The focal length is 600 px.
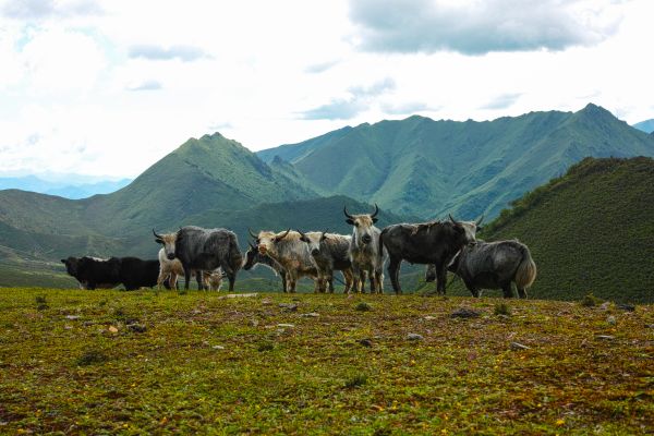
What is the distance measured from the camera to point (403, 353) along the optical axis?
39.3 ft

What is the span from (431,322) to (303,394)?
6.20m

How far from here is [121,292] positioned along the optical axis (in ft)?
89.0

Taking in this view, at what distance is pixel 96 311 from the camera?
18.0 meters

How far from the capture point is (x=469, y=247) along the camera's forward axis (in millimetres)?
26109

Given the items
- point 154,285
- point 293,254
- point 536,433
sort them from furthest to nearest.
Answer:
1. point 154,285
2. point 293,254
3. point 536,433

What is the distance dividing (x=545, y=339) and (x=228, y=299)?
11.4 metres

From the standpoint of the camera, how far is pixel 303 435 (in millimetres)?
8188

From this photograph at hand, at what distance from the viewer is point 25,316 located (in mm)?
17484

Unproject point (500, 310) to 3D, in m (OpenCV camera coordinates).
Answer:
(4.70, 2.49, 16.11)

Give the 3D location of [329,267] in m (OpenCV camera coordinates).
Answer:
(0.12, 2.24, 26.92)

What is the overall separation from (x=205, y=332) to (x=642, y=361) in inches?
376

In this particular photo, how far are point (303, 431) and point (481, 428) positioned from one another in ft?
7.98

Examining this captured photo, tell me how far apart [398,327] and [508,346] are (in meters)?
3.29

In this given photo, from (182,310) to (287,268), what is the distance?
10514mm

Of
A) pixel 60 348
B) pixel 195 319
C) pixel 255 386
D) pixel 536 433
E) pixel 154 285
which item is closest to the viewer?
pixel 536 433

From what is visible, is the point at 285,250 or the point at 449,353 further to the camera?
the point at 285,250

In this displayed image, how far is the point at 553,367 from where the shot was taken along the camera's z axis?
10.3m

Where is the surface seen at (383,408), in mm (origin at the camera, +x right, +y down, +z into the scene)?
(850, 2881, 9023)

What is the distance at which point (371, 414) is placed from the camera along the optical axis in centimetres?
878

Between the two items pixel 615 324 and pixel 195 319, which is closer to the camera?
pixel 615 324

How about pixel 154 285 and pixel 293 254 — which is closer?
pixel 293 254

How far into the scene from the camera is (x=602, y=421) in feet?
26.2
